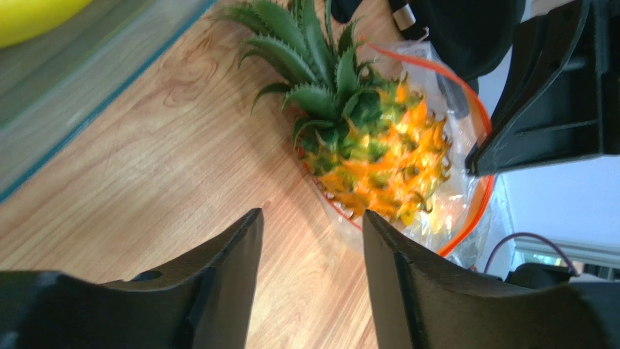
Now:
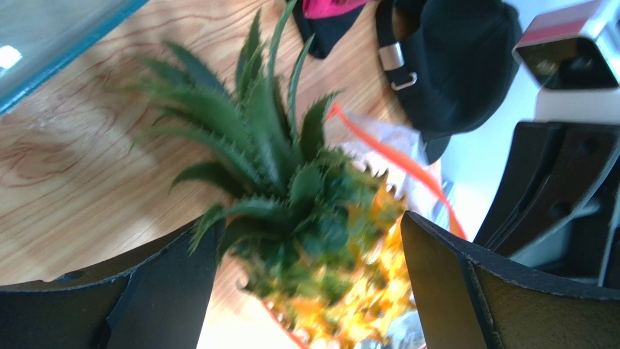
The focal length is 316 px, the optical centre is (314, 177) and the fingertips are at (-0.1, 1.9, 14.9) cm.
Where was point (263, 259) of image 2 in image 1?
[323, 140]
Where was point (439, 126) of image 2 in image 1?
[460, 68]
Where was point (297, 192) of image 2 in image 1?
[341, 85]
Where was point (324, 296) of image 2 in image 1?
[370, 158]
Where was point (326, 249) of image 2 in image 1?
[367, 122]
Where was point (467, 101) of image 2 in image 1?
[479, 48]
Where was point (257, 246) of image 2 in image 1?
[320, 133]
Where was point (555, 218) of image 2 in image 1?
[549, 74]
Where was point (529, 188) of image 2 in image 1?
[529, 65]
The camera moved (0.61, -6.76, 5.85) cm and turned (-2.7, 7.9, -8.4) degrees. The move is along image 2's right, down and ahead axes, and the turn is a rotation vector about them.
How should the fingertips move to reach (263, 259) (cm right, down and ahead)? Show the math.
Same point in image 1: (323, 140)
Lens distortion: small
Corrected for the turn = (323, 140) rotated by (2.7, -7.9, 8.4) degrees = (286, 123)
Disparity in y = 123 - 259 = -136 px
Pixels from centre = 123 - 177 = -54 px
Depth = (focal length × move down - pixels from centre × move ahead) / disparity = (316 × (-6.76) - (-54) × 5.85) / (-136) = (-2136.16 - (-315.9)) / (-136) = -1820.26 / (-136) = 13.4 cm
Right of the camera = (x - centre x) × depth / focal length = (263 - 314) × 13.4 / 316 = -2.2 cm
Down from the camera = (y - centre y) × depth / focal length = (259 - 177) × 13.4 / 316 = 3.5 cm
Offset = (right, down, depth) - fingertips = (-2.2, 3.5, 13.4) - (-0.1, 1.9, 14.9) = (-2.1, 1.6, -1.5) cm
Would closing now pinch that exact spot? maybe
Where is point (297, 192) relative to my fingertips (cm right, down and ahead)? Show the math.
Same point in image 1: (341, 85)
Lens distortion: small
Corrected for the turn = (341, 85) rotated by (2.7, -7.9, 8.4) degrees = (312, 71)
Disparity in y = 71 - 192 = -121 px
Pixels from centre = 71 - 177 = -106 px
Depth = (focal length × move down - pixels from centre × move ahead) / disparity = (316 × (-6.76) - (-106) × 5.85) / (-121) = (-2136.16 - (-620.1)) / (-121) = -1516.06 / (-121) = 12.5 cm
Right of the camera = (x - centre x) × depth / focal length = (297 - 314) × 12.5 / 316 = -0.7 cm
Down from the camera = (y - centre y) × depth / focal length = (192 - 177) × 12.5 / 316 = 0.6 cm
Offset = (right, down, depth) - fingertips = (-0.7, 0.6, 12.5) - (-0.1, 1.9, 14.9) = (-0.6, -1.3, -2.4) cm
Would closing now pinch that exact spot? no
